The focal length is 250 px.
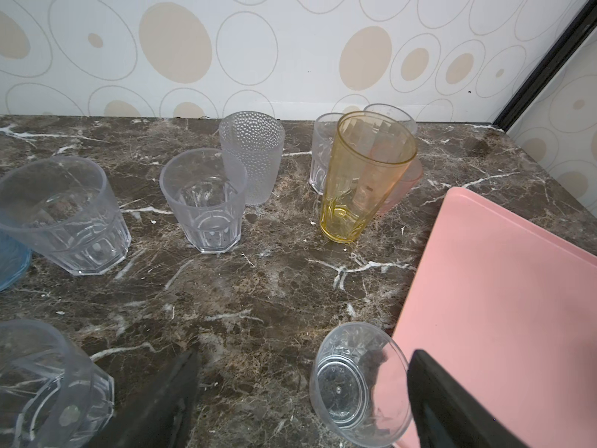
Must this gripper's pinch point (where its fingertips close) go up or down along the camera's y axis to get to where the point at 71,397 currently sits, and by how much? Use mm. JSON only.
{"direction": "down", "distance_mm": 51}

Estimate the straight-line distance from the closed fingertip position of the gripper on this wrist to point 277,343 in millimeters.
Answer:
176

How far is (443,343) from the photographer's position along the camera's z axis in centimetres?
27.8

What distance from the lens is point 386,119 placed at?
10.86 inches

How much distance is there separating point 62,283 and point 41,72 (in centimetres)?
33.6

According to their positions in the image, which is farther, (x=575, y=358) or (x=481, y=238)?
(x=481, y=238)

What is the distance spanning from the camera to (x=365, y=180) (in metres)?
0.244

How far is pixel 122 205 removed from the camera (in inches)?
12.98

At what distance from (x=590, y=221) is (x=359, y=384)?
1.747ft

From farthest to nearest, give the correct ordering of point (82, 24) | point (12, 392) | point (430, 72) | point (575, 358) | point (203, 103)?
point (430, 72) → point (203, 103) → point (82, 24) → point (575, 358) → point (12, 392)

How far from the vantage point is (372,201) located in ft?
0.877

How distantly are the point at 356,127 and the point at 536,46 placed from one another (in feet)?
1.880

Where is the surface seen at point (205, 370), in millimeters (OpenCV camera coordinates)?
(-87, 128, 235)

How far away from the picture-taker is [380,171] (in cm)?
23.2

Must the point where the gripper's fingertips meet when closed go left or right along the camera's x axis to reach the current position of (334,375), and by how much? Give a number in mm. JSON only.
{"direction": "right", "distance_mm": 35}

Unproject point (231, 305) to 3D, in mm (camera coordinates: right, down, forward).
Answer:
(-73, 83, 274)

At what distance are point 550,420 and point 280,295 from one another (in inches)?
11.67

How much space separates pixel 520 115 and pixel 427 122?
240mm

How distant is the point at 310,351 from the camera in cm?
25.7

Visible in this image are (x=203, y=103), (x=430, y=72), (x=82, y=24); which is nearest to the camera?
(x=82, y=24)

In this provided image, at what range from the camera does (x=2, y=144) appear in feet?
1.179

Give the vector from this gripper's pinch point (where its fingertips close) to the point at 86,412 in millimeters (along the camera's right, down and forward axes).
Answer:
(-149, 73, 83)

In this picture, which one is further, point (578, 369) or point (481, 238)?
point (481, 238)

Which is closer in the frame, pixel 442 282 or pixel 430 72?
pixel 442 282

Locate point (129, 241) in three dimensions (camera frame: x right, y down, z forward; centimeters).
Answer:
(-19.9, 2.0, 29.9)

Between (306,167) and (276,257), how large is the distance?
17.5cm

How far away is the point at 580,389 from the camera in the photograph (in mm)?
269
